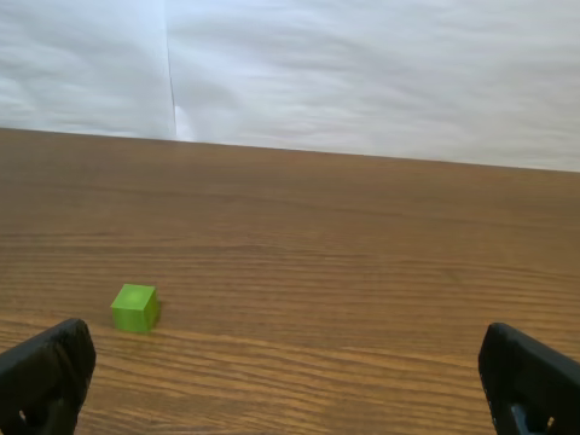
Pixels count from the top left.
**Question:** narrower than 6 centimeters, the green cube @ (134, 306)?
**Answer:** Yes.

